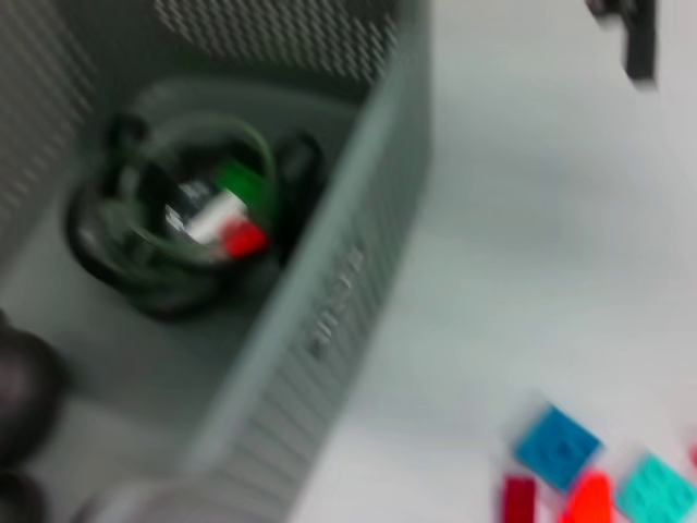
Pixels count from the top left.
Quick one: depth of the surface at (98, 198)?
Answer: About 33.8 cm.
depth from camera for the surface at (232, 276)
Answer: About 38.8 cm.
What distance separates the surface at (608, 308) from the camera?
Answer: About 36.4 cm.
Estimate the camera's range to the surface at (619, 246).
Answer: About 38.0 cm.
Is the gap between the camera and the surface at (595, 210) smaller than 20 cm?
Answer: No.
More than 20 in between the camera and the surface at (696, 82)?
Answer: No.
